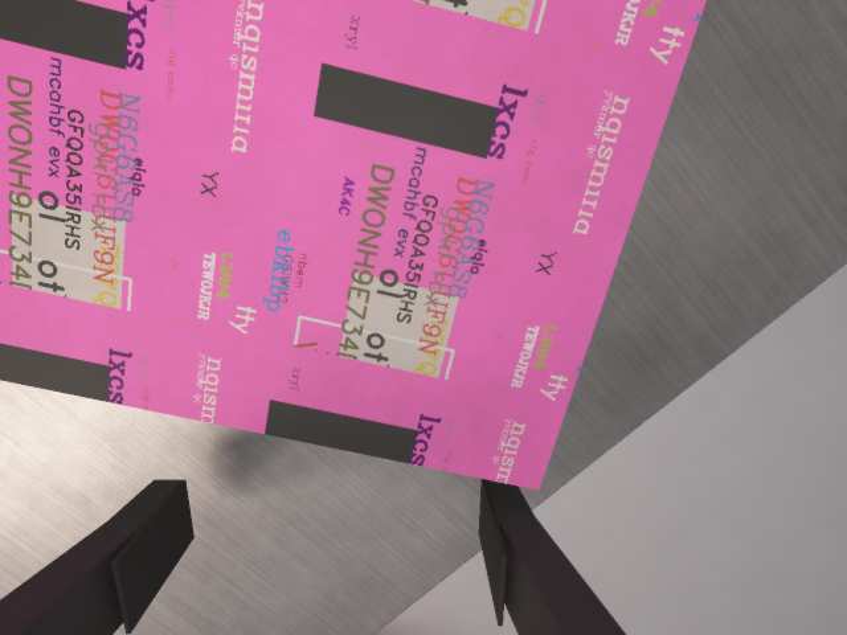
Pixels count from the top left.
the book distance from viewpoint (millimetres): 98
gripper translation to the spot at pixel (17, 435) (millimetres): left: 111 / up: 18 / forward: 16
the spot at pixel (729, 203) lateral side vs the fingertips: right
